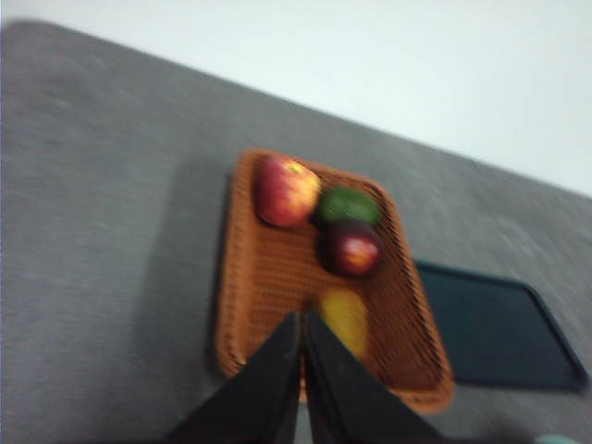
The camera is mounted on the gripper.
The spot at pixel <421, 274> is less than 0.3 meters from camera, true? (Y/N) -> N
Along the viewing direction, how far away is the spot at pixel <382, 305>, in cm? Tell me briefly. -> The spot at pixel <382, 305> sits 42.8 centimeters from the camera.
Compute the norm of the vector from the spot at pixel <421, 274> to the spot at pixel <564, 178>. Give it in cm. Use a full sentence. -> Measured point to point, the spot at pixel <421, 274> and the spot at pixel <564, 178> are 63.6 centimeters apart.
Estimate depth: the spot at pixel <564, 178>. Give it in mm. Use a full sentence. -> From where the picture was taken, the spot at pixel <564, 178> is about 957 millimeters away.
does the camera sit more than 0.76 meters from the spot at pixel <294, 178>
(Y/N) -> N
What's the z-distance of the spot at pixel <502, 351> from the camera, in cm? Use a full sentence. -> Along the camera's viewing axis, the spot at pixel <502, 351> is 48.3 centimeters out.
